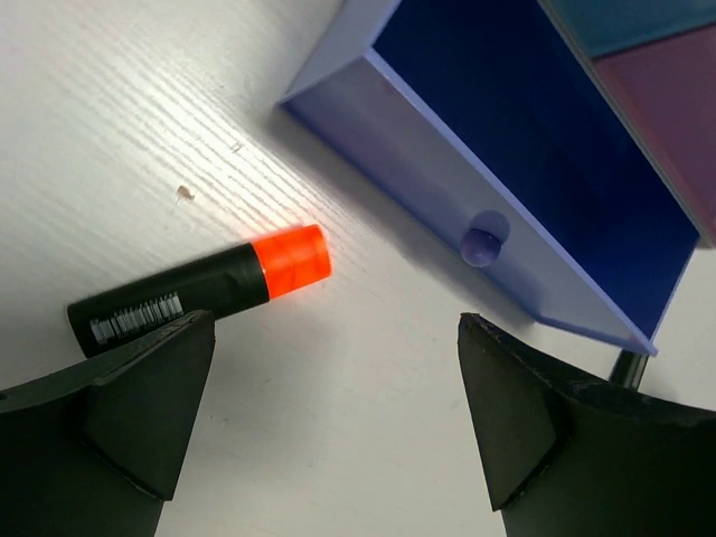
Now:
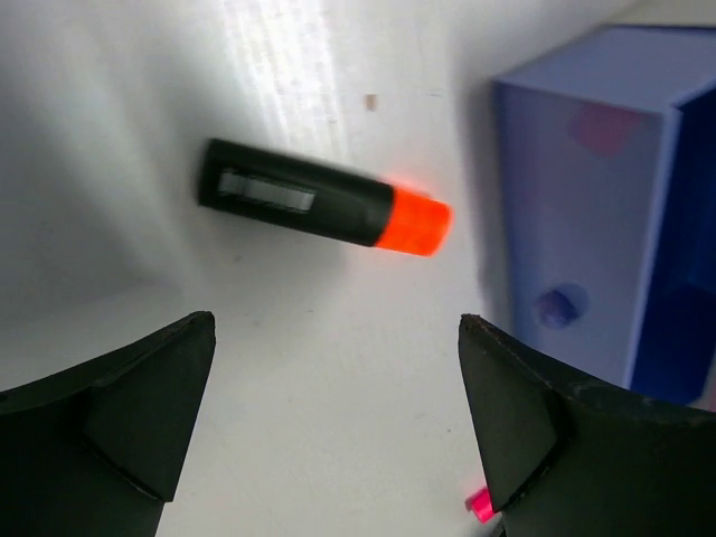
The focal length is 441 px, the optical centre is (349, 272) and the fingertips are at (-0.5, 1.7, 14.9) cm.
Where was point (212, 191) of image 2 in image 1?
[93, 344]
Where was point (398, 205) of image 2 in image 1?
[261, 254]
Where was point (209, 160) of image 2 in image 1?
[72, 324]
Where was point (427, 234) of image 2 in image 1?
[312, 257]
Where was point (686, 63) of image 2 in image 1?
out of view
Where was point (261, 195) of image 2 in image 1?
[133, 323]
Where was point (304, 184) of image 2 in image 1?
[163, 292]
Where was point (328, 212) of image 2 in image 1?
[200, 300]
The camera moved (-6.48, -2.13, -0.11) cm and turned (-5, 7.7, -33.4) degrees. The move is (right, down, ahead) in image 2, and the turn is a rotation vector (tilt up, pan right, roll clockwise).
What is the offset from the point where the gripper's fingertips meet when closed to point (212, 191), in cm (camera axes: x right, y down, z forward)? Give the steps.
Match in image 1: (93, 344)
Lens distortion: small
Without the rotation = (93, 344) rotated by (5, -7.7, 33.4) degrees = (22, 127)
Disparity in x = 22 - 212 = -190 px
Pixels from centre = 22 - 349 = -327 px
Depth = (focal length * move right - pixels from centre * move ahead) / disparity = (441 * (-6.48) - (-327) * (-0.11)) / (-190) = (-2857.68 - 35.97) / (-190) = -2893.65 / (-190) = 15.2 cm
Right of the camera = (x - centre x) * depth / focal length = (212 - 349) * 15.2 / 441 = -4.7 cm
Down from the camera = (y - centre y) * depth / focal length = (191 - 272) * 15.2 / 441 = -2.8 cm
Offset = (right, down, depth) - fingertips = (-4.7, -2.8, 15.2) - (-0.5, 1.7, 14.9) = (-4.2, -4.5, 0.3) cm
Is that point where the fingertips would close? no
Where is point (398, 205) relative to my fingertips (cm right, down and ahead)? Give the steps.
Match in image 1: (261, 254)
Lens distortion: small
Without the rotation = (261, 254) rotated by (5, -7.7, 33.4) degrees = (236, 151)
Disparity in x = 236 - 398 = -162 px
Pixels from centre = 236 - 349 = -113 px
Depth = (focal length * move right - pixels from centre * move ahead) / disparity = (441 * (-6.48) - (-113) * (-0.11)) / (-162) = (-2857.68 - 12.43) / (-162) = -2870.11 / (-162) = 17.7 cm
Right of the camera = (x - centre x) * depth / focal length = (398 - 349) * 17.7 / 441 = 2.0 cm
Down from the camera = (y - centre y) * depth / focal length = (205 - 272) * 17.7 / 441 = -2.7 cm
Offset = (right, down, depth) - fingertips = (2.0, -2.7, 17.7) - (-0.5, 1.7, 14.9) = (2.5, -4.4, 2.8) cm
Is that point where the fingertips would close? no
